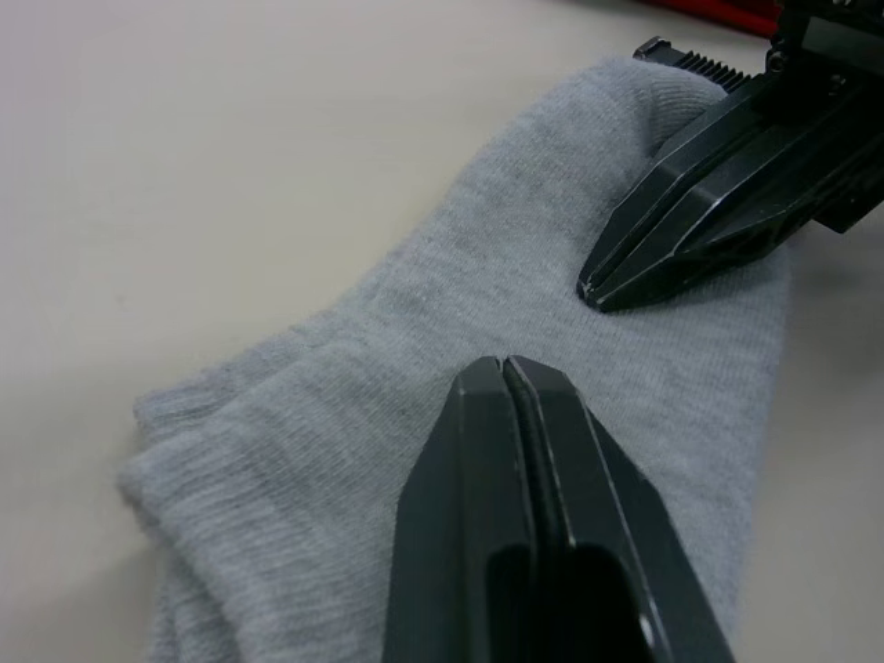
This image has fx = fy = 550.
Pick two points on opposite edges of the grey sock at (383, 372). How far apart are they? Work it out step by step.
Physical span: about 12.4 cm
Edge pixels: (152, 396), (781, 332)
Span in the image = sqrt((781 - 152)^2 + (396 - 332)^2) = 632 px
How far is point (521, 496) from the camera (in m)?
0.061
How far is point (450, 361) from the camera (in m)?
0.099
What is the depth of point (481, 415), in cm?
7.0
